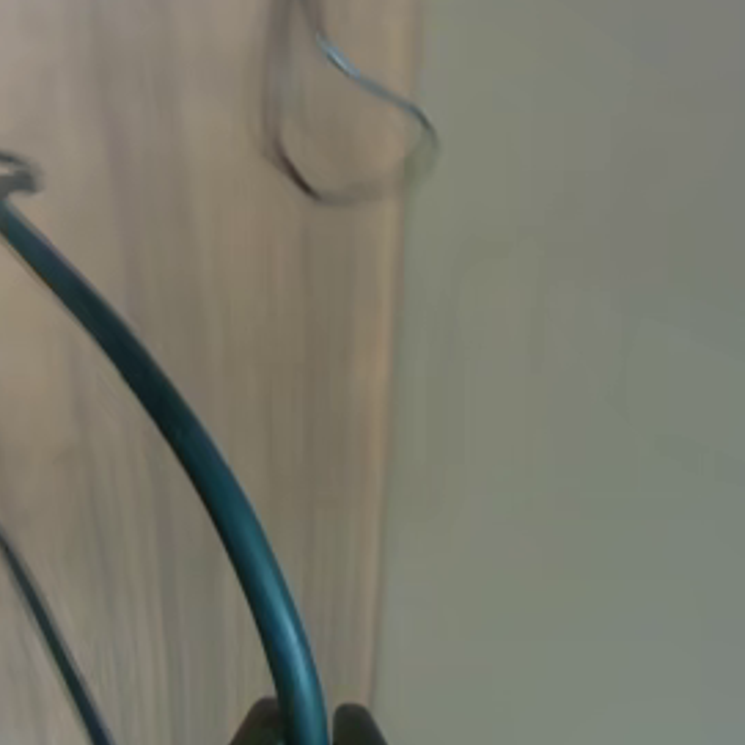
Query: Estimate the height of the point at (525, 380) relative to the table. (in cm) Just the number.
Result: 11.6
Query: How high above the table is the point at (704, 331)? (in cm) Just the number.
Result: 23.0
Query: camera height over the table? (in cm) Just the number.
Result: 41.1
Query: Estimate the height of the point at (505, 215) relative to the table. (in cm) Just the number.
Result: 8.6
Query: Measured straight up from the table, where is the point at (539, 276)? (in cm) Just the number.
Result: 11.7
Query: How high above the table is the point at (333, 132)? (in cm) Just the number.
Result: 0.0
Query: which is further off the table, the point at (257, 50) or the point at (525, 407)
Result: point at (525, 407)
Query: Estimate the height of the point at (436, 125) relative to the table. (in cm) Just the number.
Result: 2.5
